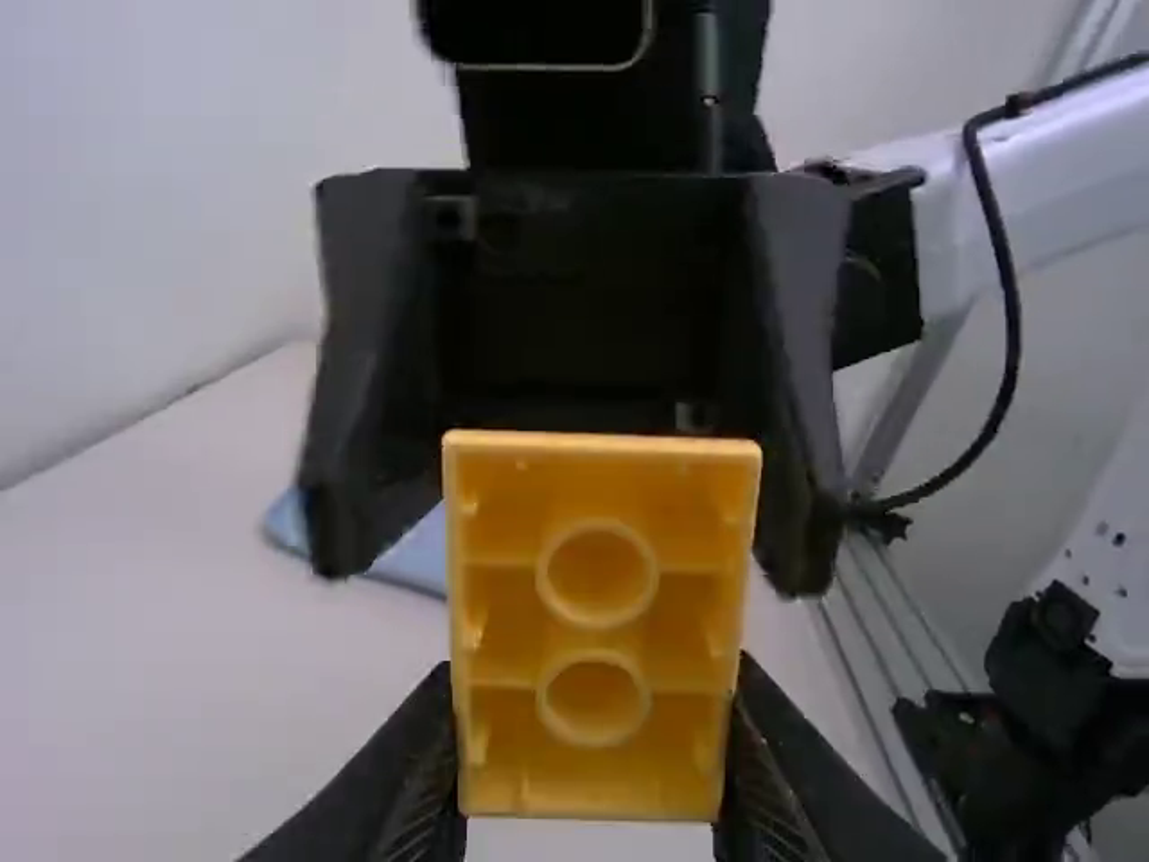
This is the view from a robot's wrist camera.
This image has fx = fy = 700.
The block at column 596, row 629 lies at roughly 3 inches from the camera.
